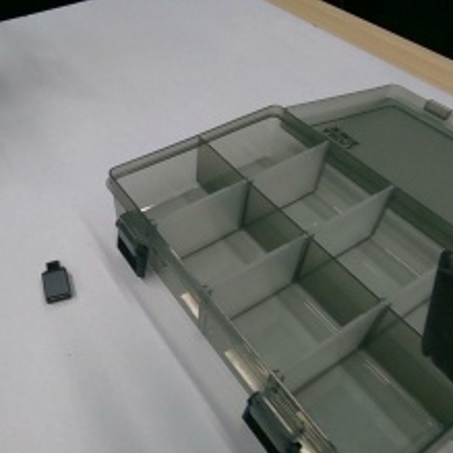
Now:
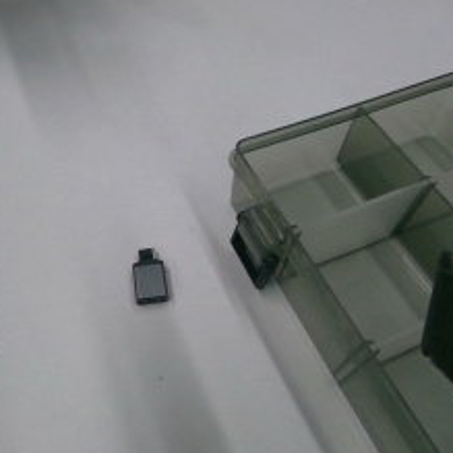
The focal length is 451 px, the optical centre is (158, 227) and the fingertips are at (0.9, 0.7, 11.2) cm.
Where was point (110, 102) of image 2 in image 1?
[18, 160]
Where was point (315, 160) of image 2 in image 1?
[181, 182]
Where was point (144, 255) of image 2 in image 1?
[51, 266]
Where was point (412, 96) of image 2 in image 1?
[239, 127]
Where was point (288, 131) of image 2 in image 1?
[147, 159]
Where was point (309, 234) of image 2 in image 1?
[167, 227]
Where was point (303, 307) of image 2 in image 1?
[173, 284]
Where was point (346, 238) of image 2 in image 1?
[203, 231]
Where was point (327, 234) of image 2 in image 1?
[184, 227]
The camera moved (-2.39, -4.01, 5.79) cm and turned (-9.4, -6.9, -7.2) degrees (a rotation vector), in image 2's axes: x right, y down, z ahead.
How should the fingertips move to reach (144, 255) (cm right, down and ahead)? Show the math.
Match in image 1: (51, 266)
Lens distortion: small
With the camera's turn undone = (51, 266) rotated by (9.4, 6.9, 7.2) degrees = (108, 182)
Parallax in y = 182 - 255 = -73 px
Pixels from centre = 182 - 227 = -45 px
Depth = (focal length * move down - pixels from centre * move ahead) / parallax = (451 * (-4.01) - (-45) * 5.79) / (-73) = (-1808.51 - (-260.55)) / (-73) = -1547.96 / (-73) = 21.2 cm
Right of the camera = (x - centre x) * depth / focal length = (144 - 158) * 21.2 / 451 = -0.7 cm
Down from the camera = (y - centre y) * depth / focal length = (255 - 227) * 21.2 / 451 = 1.3 cm
Offset = (right, down, depth) - fingertips = (-0.7, 1.3, 21.2) - (0.9, 0.7, 11.2) = (-1.6, 0.6, 10.0) cm
Would closing now pinch that exact spot? no
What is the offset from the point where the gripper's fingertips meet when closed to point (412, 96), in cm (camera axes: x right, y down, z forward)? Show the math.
Match in image 1: (239, 127)
Lens distortion: small
With the camera's turn undone = (239, 127) rotated by (9.4, 6.9, 7.2) degrees = (320, 57)
Parallax in x = 320 - 412 = -92 px
Pixels from centre = 320 - 158 = 162 px
Depth = (focal length * move right - pixels from centre * move ahead) / parallax = (451 * (-2.39) - 162 * 5.79) / (-92) = (-1077.89 - 937.98) / (-92) = -2015.87 / (-92) = 21.9 cm
Right of the camera ≈ 12.4 cm
Down from the camera ≈ -6.5 cm
Offset = (right, down, depth) - fingertips = (12.4, -6.5, 21.9) - (0.9, 0.7, 11.2) = (11.5, -7.2, 10.7) cm
Would closing now pinch that exact spot? no
